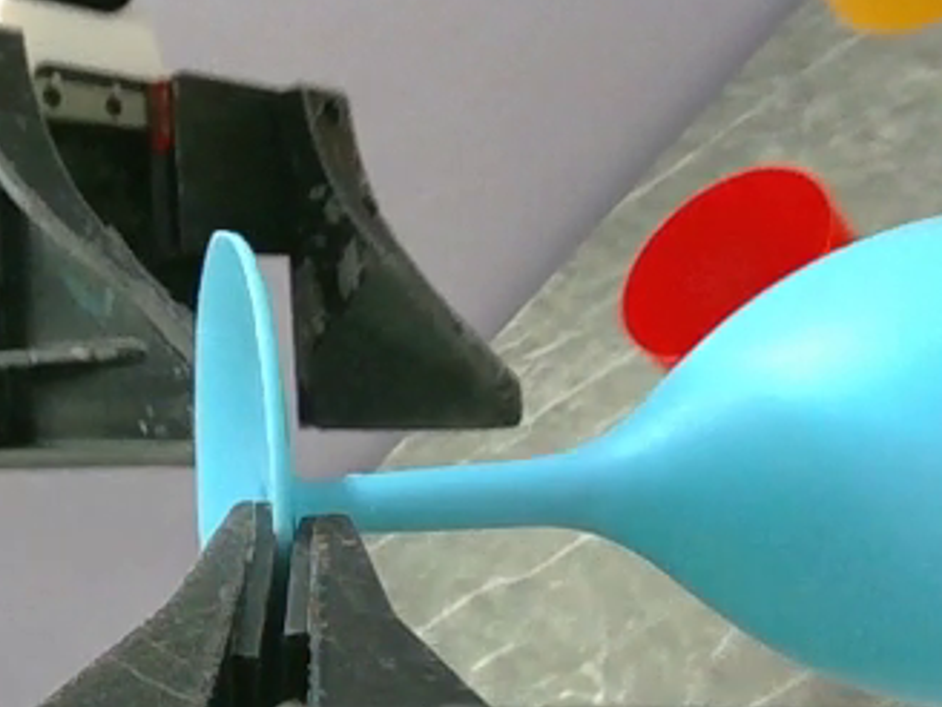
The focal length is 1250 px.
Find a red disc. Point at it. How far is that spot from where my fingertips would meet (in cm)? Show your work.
Where the fingertips would meet: at (298, 542), depth ≈ 14.9 cm
Red disc: at (759, 219), depth ≈ 45.1 cm
Ahead = object depth − fingertip depth = 45.1 − 14.9 = 30.2 cm
Right of the fingertips ≈ 15.5 cm
Down from the fingertips ≈ -7.9 cm
Total distance = √(ahead² + right² + down²) = √(30.2² + 15.5² + (-7.9)²) = 34.9 cm
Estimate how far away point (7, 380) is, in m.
0.281
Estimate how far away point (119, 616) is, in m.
0.805
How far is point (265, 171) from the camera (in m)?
0.358
